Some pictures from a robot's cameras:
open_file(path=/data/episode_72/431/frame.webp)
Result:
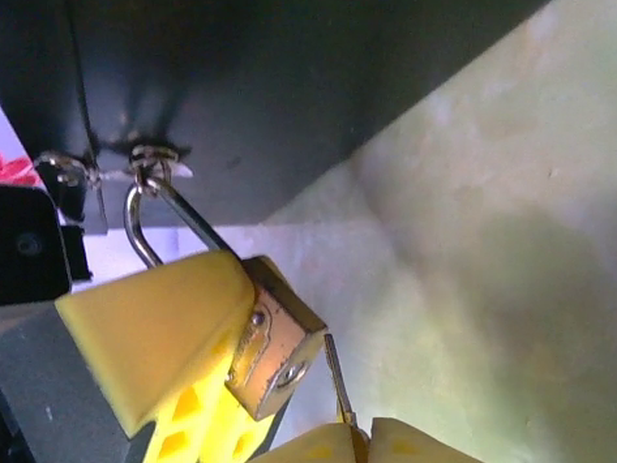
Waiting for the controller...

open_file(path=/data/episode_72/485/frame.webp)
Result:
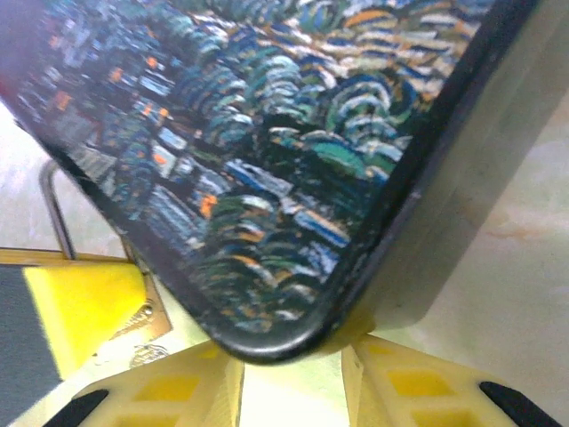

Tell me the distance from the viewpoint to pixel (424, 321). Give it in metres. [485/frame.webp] 0.114
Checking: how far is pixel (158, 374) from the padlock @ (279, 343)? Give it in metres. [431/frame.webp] 0.025
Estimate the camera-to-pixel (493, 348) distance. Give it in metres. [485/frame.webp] 0.102
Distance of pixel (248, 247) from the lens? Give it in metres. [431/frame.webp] 0.293
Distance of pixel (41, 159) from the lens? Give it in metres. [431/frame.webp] 0.128
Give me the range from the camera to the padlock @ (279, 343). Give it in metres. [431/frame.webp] 0.110
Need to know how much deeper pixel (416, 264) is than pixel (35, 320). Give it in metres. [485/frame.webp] 0.022
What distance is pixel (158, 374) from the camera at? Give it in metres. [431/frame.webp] 0.104
